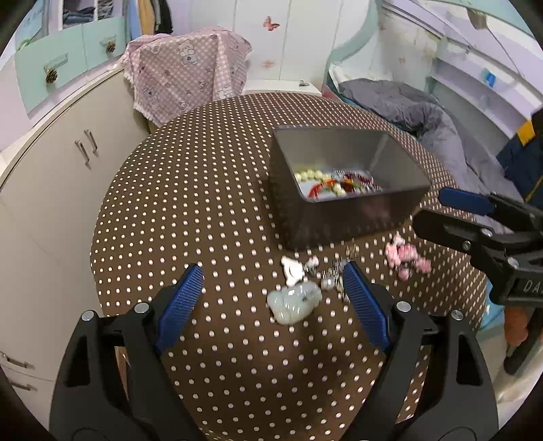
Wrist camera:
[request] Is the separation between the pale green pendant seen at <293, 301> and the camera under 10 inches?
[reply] yep
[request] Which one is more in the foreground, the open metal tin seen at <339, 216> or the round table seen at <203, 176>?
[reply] the open metal tin
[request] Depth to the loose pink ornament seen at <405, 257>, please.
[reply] 6.7 inches
